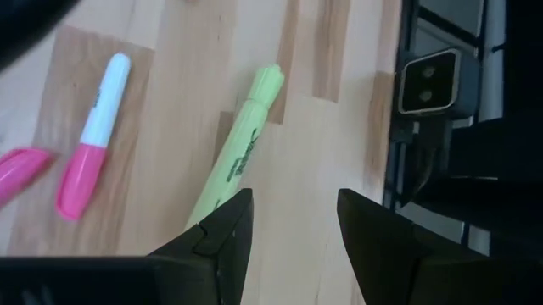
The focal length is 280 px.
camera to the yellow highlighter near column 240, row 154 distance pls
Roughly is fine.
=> 0.16 meters or so.
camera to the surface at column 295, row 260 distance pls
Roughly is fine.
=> 0.19 meters or so.
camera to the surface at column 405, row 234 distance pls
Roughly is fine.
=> 0.07 meters or so.
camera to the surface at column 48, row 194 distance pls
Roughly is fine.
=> 0.13 meters or so.
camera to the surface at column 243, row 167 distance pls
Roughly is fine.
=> 0.16 meters or so.
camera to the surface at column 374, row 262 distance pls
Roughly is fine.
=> 0.08 meters or so.
